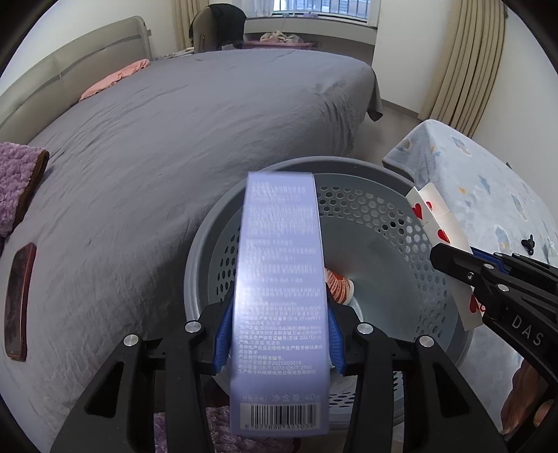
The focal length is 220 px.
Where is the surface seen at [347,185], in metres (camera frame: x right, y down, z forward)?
(0.082, -0.058, 0.247)

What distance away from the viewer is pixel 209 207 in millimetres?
201

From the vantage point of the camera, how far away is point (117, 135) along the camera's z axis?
269mm

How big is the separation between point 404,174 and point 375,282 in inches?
15.07

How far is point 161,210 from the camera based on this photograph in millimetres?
182

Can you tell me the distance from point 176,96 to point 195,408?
51.0 cm

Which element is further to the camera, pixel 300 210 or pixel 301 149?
pixel 301 149

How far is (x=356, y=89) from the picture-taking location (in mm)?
542

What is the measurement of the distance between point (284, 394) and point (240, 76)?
23.28 inches

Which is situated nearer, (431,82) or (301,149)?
(301,149)

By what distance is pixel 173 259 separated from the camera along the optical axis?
173mm

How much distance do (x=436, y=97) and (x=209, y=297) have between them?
6.631ft

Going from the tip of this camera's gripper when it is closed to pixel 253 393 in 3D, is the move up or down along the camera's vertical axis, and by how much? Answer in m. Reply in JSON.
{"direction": "down", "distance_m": 0.031}

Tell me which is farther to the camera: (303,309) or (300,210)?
(300,210)

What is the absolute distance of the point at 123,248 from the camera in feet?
0.51

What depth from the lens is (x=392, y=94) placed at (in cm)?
142.4

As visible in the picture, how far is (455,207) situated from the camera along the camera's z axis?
0.22m

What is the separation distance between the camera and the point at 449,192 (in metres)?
0.24

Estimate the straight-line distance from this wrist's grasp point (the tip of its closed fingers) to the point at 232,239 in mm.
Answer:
101

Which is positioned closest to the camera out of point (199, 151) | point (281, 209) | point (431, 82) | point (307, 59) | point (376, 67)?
point (281, 209)

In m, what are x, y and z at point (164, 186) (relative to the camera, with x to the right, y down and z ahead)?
(-0.119, -0.048, 0.195)

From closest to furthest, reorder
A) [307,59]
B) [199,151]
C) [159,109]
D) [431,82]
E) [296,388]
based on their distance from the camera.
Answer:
1. [296,388]
2. [199,151]
3. [159,109]
4. [307,59]
5. [431,82]

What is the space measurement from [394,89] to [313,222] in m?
2.04

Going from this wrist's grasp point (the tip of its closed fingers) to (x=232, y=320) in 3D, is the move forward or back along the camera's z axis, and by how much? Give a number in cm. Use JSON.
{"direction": "back", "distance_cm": 4.3}

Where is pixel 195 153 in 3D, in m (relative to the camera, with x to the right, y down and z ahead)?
(-0.099, -0.094, 0.225)

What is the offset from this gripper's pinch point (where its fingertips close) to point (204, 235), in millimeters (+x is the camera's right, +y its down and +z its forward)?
(-62, -33, 40)

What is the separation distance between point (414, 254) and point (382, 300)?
0.353 feet
